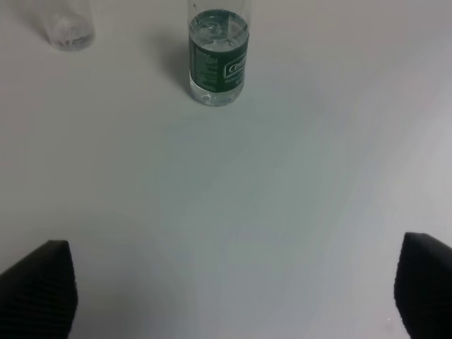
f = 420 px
Query: If the end effector should aim straight at the bottle seen at (218, 58), what in-plane move is needed? (Unit: centimetres) Round it. Spell it out.
Result: left: one centimetre, up: two centimetres
